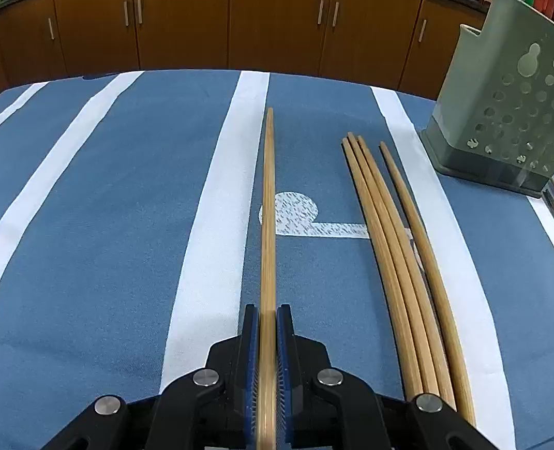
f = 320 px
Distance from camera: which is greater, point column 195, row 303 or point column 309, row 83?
point column 309, row 83

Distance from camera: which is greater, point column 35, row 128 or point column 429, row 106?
point column 429, row 106

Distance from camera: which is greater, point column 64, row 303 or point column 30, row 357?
point column 64, row 303

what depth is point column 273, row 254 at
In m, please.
approx. 0.146 m

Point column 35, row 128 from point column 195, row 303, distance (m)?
approx. 0.234 m

